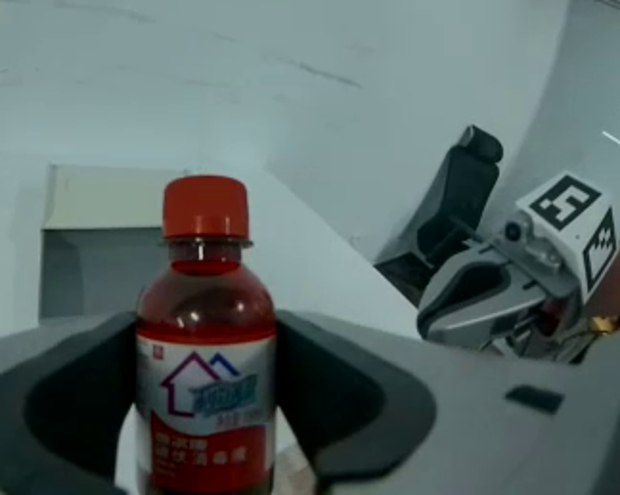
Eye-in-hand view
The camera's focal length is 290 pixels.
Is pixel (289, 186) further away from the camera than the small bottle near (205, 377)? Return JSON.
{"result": true}
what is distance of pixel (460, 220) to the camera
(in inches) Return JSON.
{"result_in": 73.1}
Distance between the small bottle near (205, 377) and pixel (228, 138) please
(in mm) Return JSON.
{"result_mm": 652}
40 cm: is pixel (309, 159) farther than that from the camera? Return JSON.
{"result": true}
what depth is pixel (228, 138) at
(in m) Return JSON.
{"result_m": 0.634}
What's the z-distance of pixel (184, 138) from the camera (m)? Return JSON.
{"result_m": 0.553}
